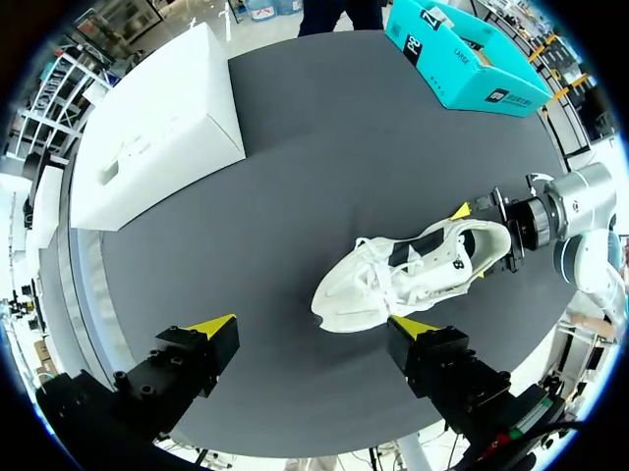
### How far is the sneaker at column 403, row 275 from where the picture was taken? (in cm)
~21.7 cm

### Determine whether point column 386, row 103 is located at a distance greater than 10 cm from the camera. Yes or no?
yes

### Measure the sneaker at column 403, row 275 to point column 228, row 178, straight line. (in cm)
~29.6 cm

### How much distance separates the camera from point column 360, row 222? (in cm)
~30.0 cm

